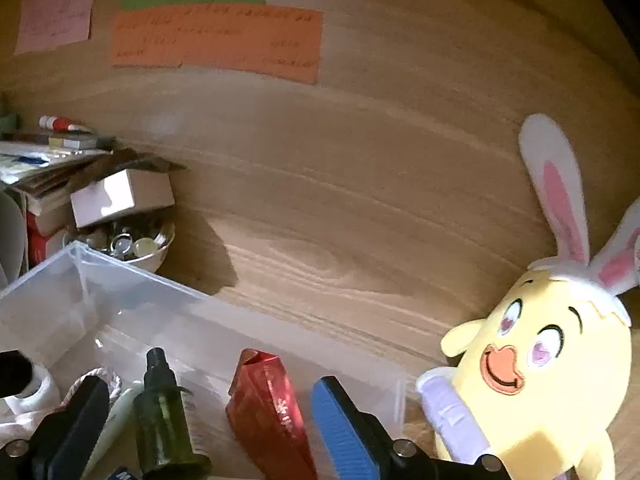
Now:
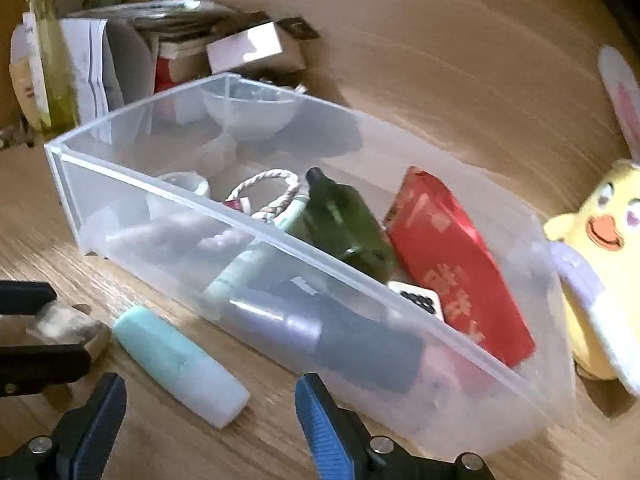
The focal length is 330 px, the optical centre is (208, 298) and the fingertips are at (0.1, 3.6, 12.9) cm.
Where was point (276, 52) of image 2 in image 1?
[130, 205]
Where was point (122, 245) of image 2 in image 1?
out of view
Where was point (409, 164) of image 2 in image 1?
[244, 347]
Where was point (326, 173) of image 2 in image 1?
[167, 354]
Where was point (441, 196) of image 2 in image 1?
[269, 386]
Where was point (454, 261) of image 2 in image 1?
[278, 454]
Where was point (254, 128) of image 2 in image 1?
[111, 291]
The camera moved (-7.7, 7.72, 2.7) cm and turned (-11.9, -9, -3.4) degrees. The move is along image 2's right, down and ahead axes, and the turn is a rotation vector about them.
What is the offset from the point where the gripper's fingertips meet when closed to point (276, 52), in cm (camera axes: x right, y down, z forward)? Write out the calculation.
Match in image 1: (130, 205)
Lens distortion: too large to triangulate
Estimated depth: about 21.9 cm
Right of the camera: about 5.8 cm
Down from the camera: about -21.0 cm
From the fingertips = (right, down, depth) - fingertips = (5.8, -21.0, 21.9) - (0.1, 3.6, 12.9) = (5.7, -24.6, 9.0) cm
Between the fingers? no
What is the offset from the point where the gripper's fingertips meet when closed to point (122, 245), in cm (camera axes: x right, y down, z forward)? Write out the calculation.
Match in image 1: out of view, so can't triangulate
Estimated depth: about 17.1 cm
Right of the camera: about -4.6 cm
Down from the camera: about -2.8 cm
From the fingertips = (right, down, depth) - fingertips = (-4.6, -2.8, 17.1) - (0.1, 3.6, 12.9) = (-4.7, -6.4, 4.2) cm
Between the fingers? no
